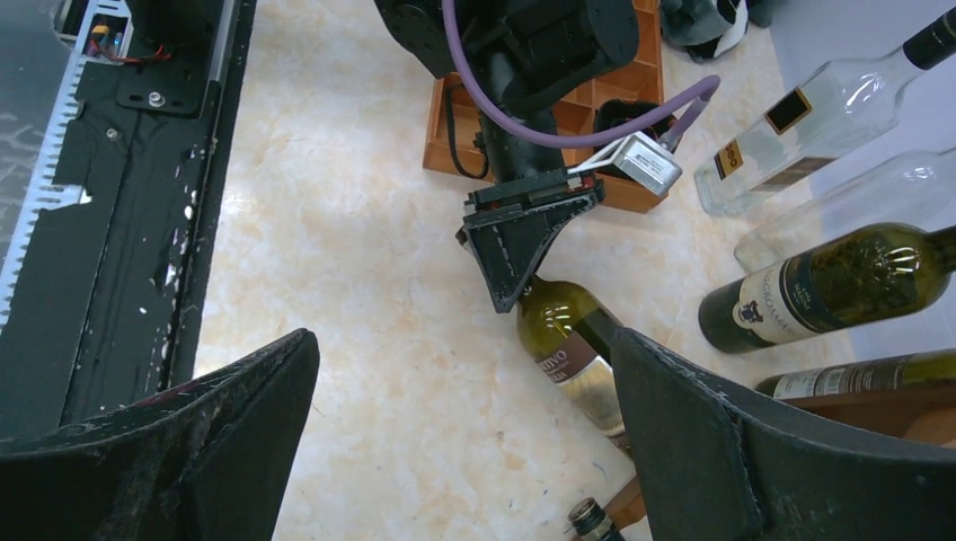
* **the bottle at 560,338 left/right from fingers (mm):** 68 right
